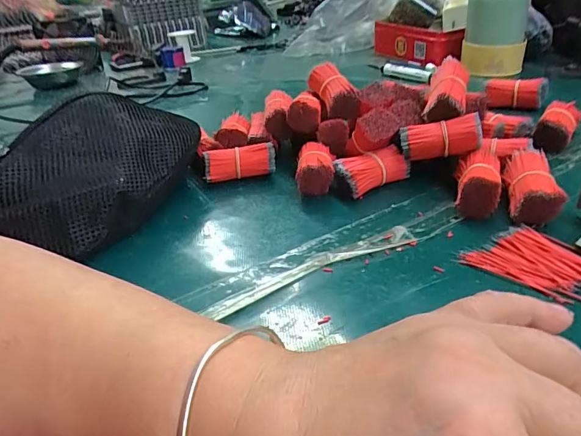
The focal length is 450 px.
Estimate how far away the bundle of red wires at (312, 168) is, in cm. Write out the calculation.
Edges: (314, 141), (314, 195)
Actual size: about 5.4 cm
Size in the image = 195 - 141 = 54 px
Distance from the camera = focal length * actual size / size in the image = 450 * 5.4 / 54 = 45.0 cm
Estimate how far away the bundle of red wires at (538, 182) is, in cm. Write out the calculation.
Edges: (534, 148), (534, 225)
Actual size: about 6.4 cm
Size in the image = 225 - 148 = 77 px
Distance from the camera = focal length * actual size / size in the image = 450 * 6.4 / 77 = 37.4 cm
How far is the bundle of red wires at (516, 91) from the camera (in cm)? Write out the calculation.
Edges: (484, 91), (548, 89)
Actual size: about 8.4 cm
Size in the image = sqrt((548 - 484)^2 + (91 - 89)^2) = 64 px
Distance from the camera = focal length * actual size / size in the image = 450 * 8.4 / 64 = 59.1 cm
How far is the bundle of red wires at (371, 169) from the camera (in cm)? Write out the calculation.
Edges: (332, 183), (410, 162)
Actual size: about 7.9 cm
Size in the image = sqrt((410 - 332)^2 + (183 - 162)^2) = 81 px
Distance from the camera = focal length * actual size / size in the image = 450 * 7.9 / 81 = 43.9 cm
